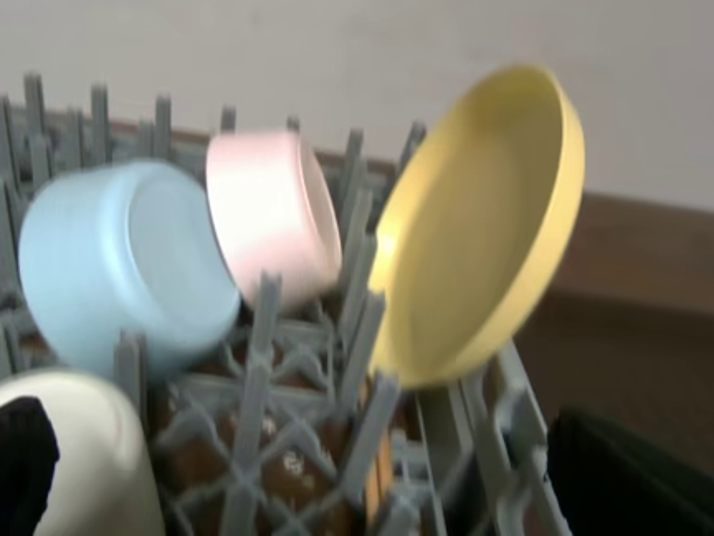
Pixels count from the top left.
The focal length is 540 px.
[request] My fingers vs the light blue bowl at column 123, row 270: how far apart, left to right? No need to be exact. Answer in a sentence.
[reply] The TCP must translate sideways to align with the light blue bowl at column 123, row 270, by 7 centimeters to the left.
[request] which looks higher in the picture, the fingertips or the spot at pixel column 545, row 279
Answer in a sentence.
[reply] In the picture, the spot at pixel column 545, row 279 appears higher than the fingertips.
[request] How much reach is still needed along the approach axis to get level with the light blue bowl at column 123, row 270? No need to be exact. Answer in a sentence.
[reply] The light blue bowl at column 123, row 270 lies ahead of the gripper tips, along the gripper axis, by 13 centimeters.
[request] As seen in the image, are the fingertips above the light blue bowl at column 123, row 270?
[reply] No.
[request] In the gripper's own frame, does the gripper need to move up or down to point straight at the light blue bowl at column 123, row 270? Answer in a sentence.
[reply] In gripper coordinates, the vertical direction toward the light blue bowl at column 123, row 270 is down.
